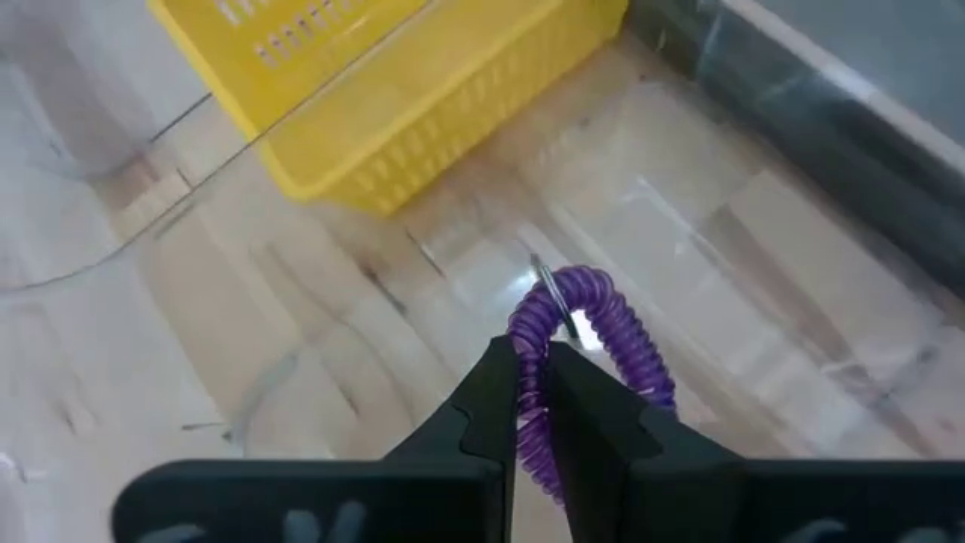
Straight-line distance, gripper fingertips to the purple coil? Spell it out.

One centimetre

